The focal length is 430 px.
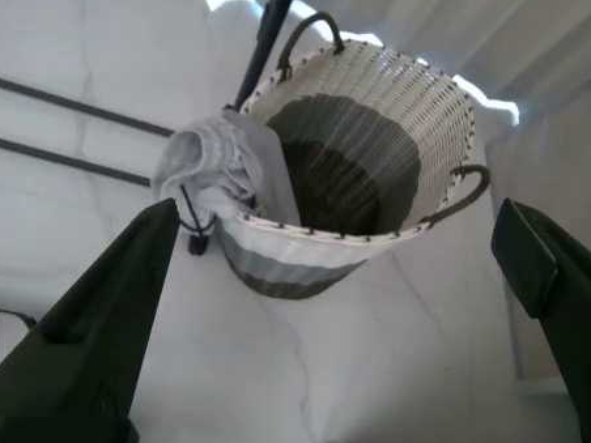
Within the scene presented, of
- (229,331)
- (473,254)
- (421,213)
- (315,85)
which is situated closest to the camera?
(421,213)

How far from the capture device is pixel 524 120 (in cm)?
137.0

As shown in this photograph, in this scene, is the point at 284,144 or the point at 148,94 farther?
the point at 148,94

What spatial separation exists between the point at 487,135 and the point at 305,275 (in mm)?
1058

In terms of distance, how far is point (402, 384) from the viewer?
0.996 meters

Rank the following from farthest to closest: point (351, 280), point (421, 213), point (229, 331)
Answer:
point (351, 280) > point (229, 331) > point (421, 213)

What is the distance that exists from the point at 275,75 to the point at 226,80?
1.890ft

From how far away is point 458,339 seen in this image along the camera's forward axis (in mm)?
1095

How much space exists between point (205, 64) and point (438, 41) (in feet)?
2.361

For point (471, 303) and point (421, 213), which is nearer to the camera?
point (421, 213)

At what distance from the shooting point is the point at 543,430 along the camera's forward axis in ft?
3.595

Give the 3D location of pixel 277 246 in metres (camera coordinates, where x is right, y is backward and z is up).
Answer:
(-0.025, -0.612, -0.036)

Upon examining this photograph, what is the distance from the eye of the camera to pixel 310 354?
94.4cm

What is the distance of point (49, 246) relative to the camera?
84.8 centimetres

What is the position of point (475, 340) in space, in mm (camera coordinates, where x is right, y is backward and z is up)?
(482, -1112, -319)

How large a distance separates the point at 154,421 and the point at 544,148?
1.266 metres

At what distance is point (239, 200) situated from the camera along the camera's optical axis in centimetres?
53.6

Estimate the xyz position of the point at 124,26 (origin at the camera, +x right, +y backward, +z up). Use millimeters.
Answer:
(-446, -1109, 510)

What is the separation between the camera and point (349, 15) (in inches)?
51.72

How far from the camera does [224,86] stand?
114.9 centimetres

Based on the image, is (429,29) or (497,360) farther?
(429,29)

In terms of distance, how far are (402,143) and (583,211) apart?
1.880ft

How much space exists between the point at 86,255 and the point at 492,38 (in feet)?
4.210
